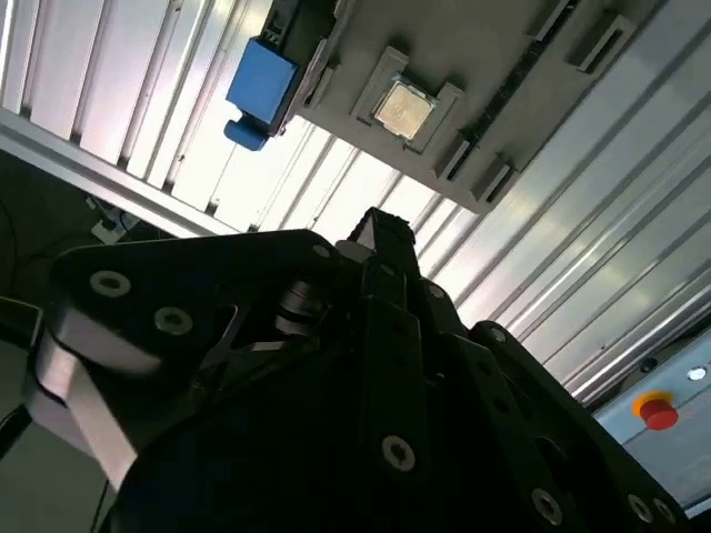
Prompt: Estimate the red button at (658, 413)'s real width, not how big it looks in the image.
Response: 2.8 centimeters

